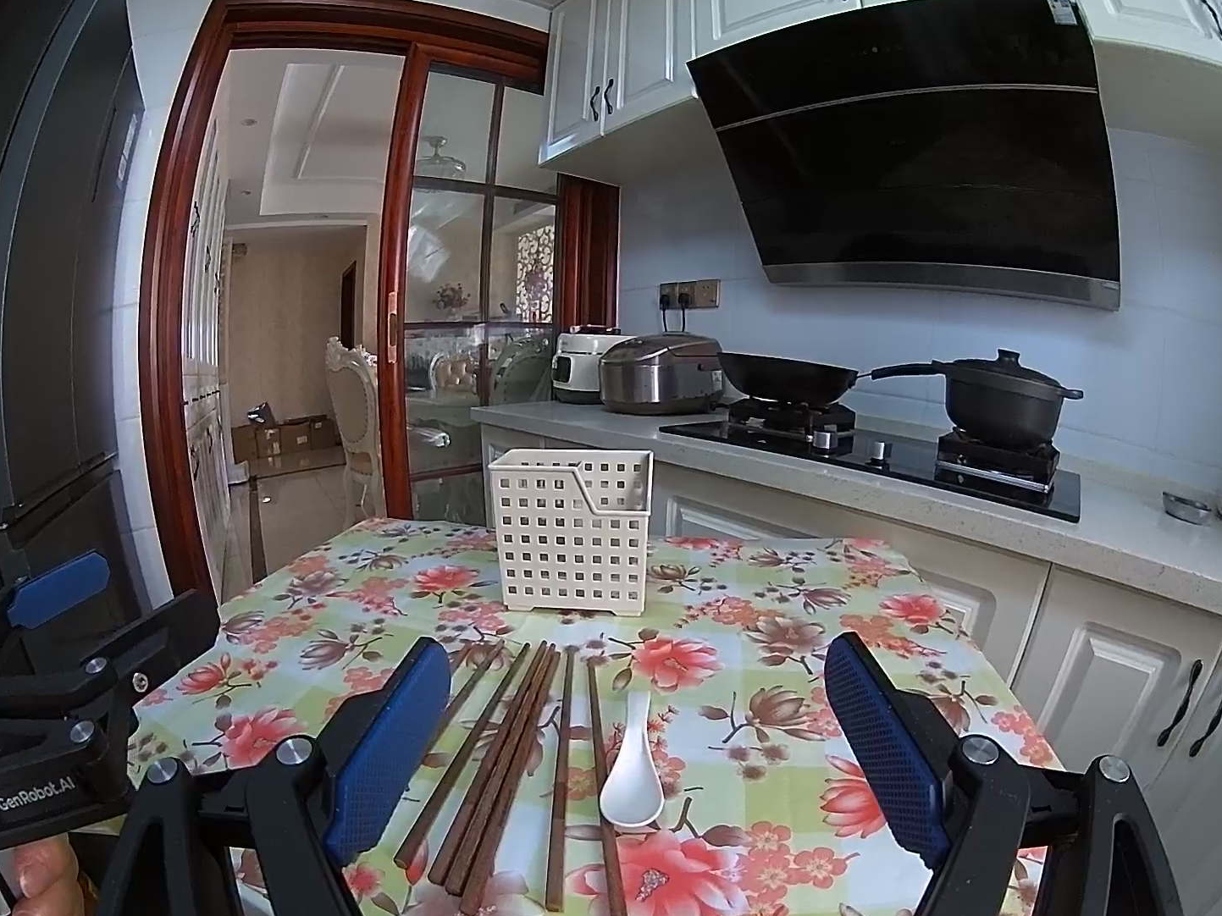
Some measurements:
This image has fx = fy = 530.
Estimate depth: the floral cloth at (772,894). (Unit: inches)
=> Depth: 8.1 inches.
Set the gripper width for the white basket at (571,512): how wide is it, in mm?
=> Roughly 142 millimeters.
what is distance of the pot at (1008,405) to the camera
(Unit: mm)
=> The pot at (1008,405) sits about 661 millimeters away.
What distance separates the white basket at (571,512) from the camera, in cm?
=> The depth is 46.9 centimeters.
